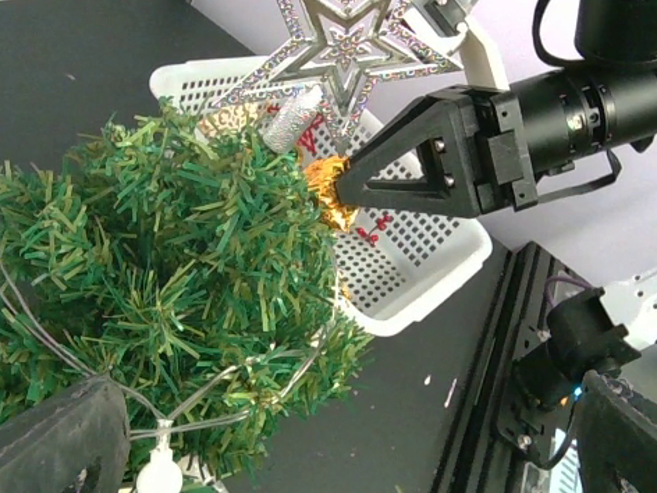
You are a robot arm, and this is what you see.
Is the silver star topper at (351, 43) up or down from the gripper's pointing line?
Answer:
up
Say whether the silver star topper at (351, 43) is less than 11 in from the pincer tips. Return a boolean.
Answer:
true
